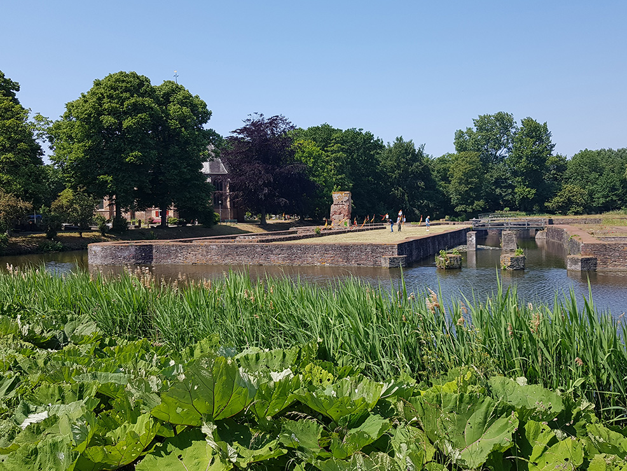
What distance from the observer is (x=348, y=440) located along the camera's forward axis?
5.79 feet

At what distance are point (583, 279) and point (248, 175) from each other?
3172 centimetres

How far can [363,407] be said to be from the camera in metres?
1.93

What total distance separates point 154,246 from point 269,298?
17426 mm

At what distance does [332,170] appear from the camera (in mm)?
48210

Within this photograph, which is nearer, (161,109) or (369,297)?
(369,297)

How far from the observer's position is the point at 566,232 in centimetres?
2396

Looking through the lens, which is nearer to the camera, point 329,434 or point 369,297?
point 329,434

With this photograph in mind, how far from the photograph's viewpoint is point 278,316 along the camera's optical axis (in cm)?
514

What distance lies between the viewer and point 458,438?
179 centimetres

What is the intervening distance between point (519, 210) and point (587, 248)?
48.4 metres

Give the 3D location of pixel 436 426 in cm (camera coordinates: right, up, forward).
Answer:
(47, -72, 186)

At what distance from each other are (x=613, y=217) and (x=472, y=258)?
25.8 meters

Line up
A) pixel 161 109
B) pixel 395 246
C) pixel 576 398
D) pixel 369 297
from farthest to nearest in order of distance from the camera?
pixel 161 109 → pixel 395 246 → pixel 369 297 → pixel 576 398

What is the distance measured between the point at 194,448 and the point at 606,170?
2713 inches

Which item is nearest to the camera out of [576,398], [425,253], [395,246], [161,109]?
[576,398]

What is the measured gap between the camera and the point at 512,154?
2541 inches

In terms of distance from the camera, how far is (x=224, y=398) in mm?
1681

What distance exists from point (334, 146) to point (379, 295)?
1825 inches

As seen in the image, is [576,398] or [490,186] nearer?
[576,398]

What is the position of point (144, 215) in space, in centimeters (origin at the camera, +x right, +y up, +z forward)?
(-1916, 232, 5735)

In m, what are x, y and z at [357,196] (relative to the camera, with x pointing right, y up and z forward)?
(4.76, 4.13, 52.48)

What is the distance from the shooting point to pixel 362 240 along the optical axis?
23.7 meters
